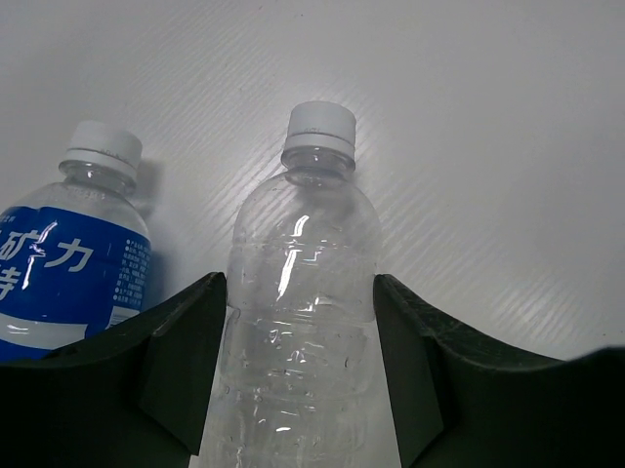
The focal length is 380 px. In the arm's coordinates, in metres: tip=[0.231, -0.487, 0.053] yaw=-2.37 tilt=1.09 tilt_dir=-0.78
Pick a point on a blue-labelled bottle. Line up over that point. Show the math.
Blue-labelled bottle: pixel (74, 241)
Going straight down, the gripper lands at: (303, 285)
Gap right in the picture ~ -0.084 m
Gap up in the picture ~ 0.014 m
Picture right, in the arm's axes = (cos(yaw), sin(yaw)) = (cos(-2.37), sin(-2.37)) = (-0.717, -0.697)
Picture up, in the arm's axes = (-sin(yaw), cos(yaw)) = (0.697, -0.717)
Move = gap right * picture right + gap up * picture up = -0.084 * (-0.717, -0.697) + 0.014 * (0.697, -0.717) = (0.070, 0.049) m
Target = tip + move = (0.231, -0.487) + (0.070, 0.049) = (0.301, -0.438) m
Length of the move = sqrt(0.070**2 + 0.049**2) = 0.085 m
Lined up to begin with (within 0.02 m)? 0.085 >= 0.02, so no
